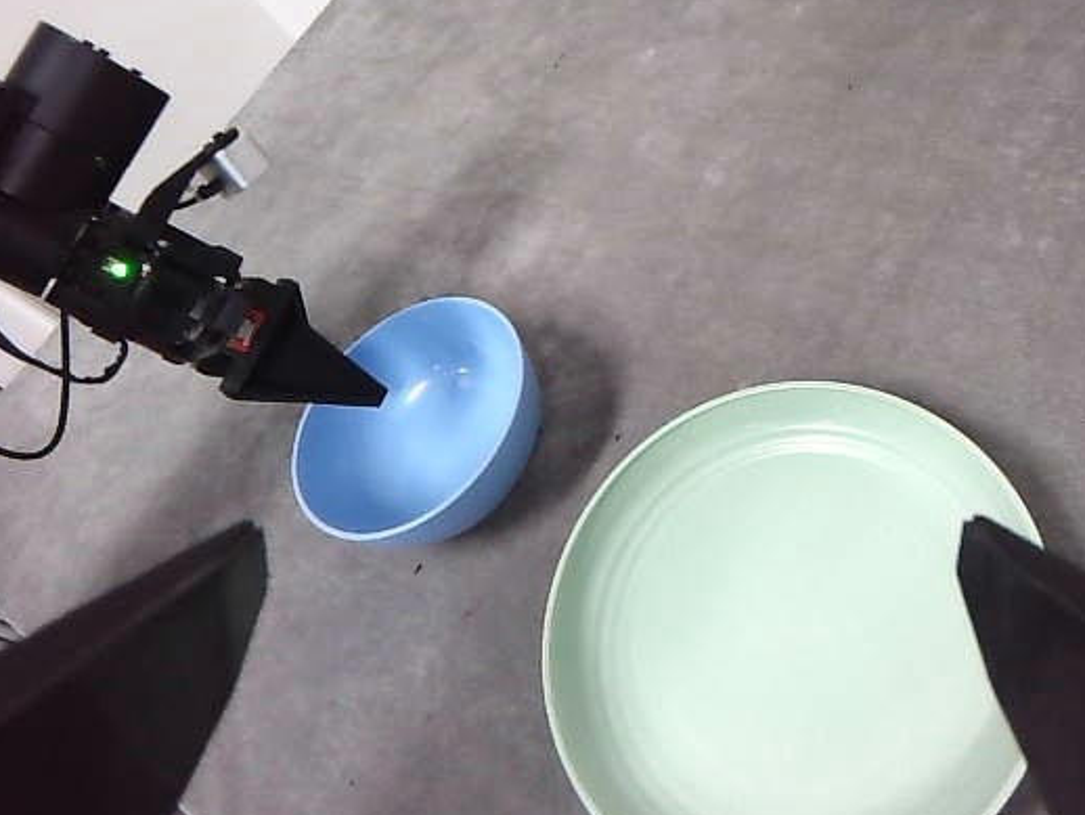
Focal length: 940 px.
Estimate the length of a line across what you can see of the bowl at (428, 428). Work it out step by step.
Real size ≈ 13.3 cm
Opposite edges: (346, 539), (502, 313)
Size in pixels = √((502 - 346)² + (539 - 313)²) = 275 px
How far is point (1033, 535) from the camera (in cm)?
33.6
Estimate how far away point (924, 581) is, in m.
0.365
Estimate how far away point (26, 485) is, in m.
0.685
